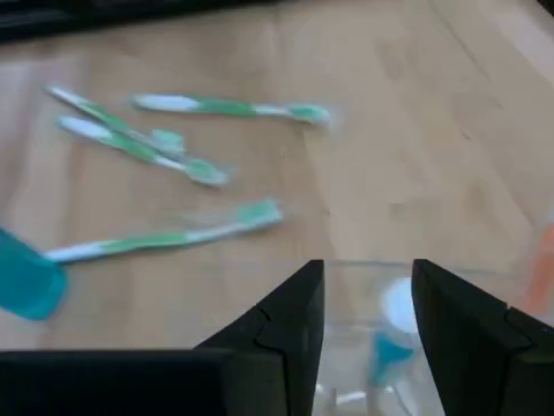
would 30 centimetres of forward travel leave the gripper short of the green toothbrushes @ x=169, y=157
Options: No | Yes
No
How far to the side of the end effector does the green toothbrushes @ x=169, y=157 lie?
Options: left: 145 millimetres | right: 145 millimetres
left: 145 millimetres
